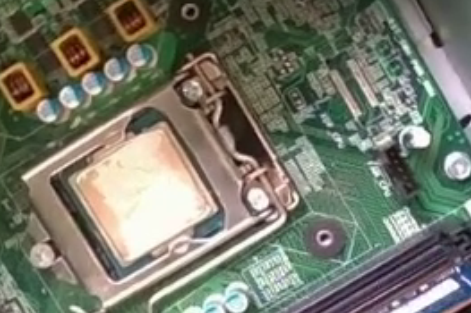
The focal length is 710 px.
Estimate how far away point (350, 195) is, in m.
0.20
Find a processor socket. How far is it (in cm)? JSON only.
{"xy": [171, 188], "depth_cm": 19.9}
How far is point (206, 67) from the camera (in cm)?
19.6
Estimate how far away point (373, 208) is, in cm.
20.5
